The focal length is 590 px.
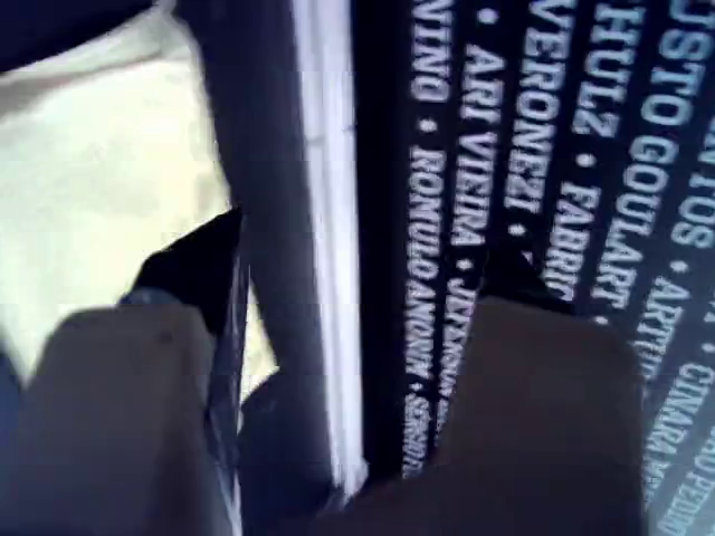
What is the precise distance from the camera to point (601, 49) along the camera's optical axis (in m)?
0.395

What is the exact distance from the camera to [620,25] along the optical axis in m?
0.381

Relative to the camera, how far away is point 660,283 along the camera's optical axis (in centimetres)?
47.8

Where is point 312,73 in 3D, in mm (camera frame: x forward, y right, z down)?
(426, -14, -147)

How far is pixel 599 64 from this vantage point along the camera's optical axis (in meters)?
0.401

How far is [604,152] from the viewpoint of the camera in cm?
43.6

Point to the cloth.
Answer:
[101,189]

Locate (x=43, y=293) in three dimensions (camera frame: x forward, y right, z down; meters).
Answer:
(0.284, -0.140, 0.008)

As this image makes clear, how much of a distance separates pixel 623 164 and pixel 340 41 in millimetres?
228

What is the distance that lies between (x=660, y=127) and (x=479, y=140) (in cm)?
13.0

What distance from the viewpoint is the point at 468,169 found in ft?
1.636

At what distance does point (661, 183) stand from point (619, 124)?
5.6cm

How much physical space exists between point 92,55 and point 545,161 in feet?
1.116

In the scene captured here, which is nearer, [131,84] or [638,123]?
[131,84]

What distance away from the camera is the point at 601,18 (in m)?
0.383

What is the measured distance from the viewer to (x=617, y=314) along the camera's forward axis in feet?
1.694

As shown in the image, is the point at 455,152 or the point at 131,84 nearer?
the point at 131,84
